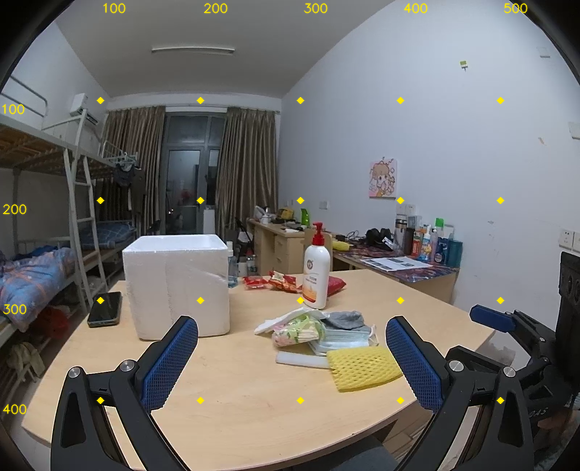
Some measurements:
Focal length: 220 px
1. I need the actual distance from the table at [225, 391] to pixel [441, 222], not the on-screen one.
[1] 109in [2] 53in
2
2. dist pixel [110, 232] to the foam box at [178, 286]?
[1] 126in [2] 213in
1
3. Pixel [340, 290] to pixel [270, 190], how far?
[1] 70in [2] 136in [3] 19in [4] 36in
2
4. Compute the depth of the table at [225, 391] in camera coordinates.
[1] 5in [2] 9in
2
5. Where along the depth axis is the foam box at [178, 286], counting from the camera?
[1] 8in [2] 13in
2
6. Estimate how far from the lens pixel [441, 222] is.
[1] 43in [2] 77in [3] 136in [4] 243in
1
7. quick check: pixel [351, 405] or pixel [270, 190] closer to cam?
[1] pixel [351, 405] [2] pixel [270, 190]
1
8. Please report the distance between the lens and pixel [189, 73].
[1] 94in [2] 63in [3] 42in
1
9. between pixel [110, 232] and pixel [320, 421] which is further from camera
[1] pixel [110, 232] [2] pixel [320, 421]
1
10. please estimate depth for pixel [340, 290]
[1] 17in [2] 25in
2
